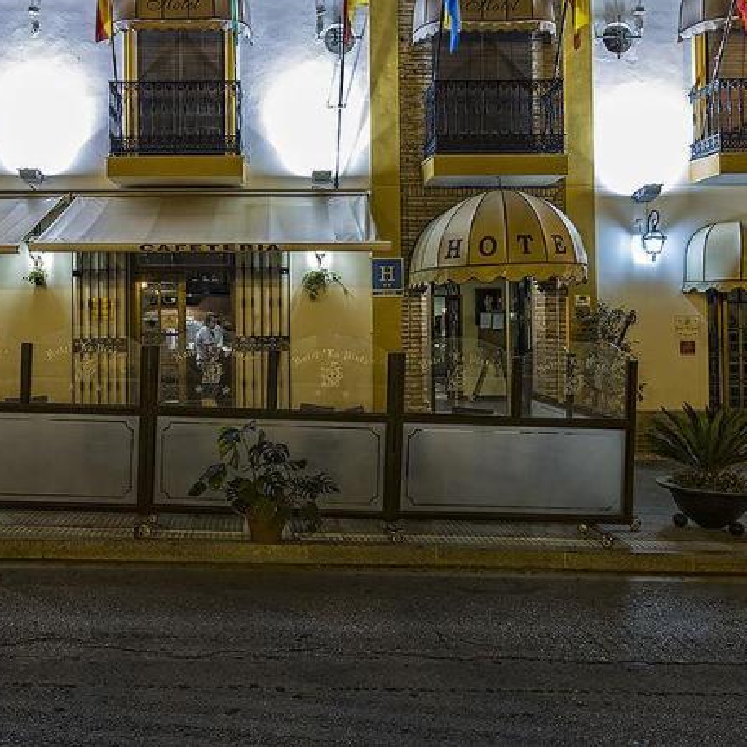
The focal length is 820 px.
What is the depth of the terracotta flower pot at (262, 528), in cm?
764.8
